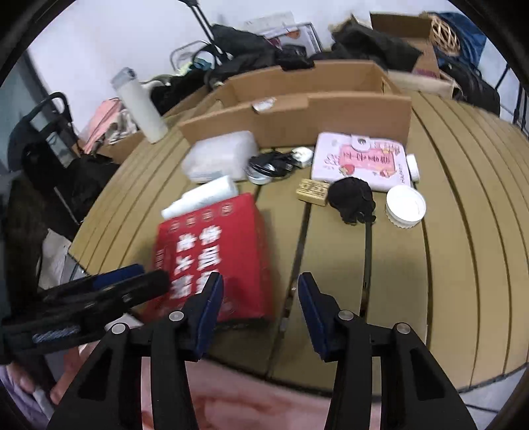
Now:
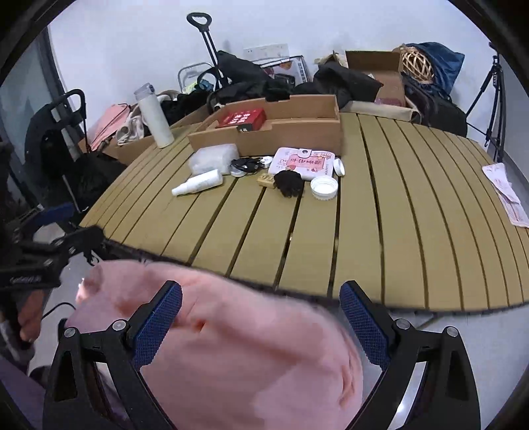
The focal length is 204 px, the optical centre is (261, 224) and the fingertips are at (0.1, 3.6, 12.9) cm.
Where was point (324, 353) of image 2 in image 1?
out of view
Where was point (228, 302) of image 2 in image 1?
out of view
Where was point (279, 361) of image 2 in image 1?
out of view
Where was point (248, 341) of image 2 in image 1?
out of view
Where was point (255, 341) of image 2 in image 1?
out of view
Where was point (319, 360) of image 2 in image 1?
out of view
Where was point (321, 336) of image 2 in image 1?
out of view
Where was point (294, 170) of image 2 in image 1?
[356, 175]
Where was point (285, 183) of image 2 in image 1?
[349, 202]
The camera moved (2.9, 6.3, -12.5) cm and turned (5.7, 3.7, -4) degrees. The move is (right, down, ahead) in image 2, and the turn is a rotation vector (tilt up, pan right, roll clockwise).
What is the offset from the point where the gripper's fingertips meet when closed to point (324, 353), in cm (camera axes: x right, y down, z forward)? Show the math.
In image 1: out of view, so can't triangulate
Estimated depth ≈ 13.6 cm
Right of the camera ≈ 5.2 cm
Down from the camera ≈ 10.5 cm
Offset = (right, down, depth) - fingertips = (5.2, 10.5, 13.6) - (0.1, 3.6, 12.9) = (5.1, 6.9, 0.7) cm
Is that point where the fingertips would close? no
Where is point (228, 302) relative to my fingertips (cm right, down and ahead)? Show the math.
In image 1: out of view, so can't triangulate
Estimated depth ≈ 15.9 cm
Right of the camera ≈ -2.7 cm
Down from the camera ≈ 6.4 cm
Offset = (right, down, depth) - fingertips = (-2.7, 6.4, 15.9) - (0.1, 3.6, 12.9) = (-2.8, 2.8, 3.0) cm
Is that point where the fingertips would close? no
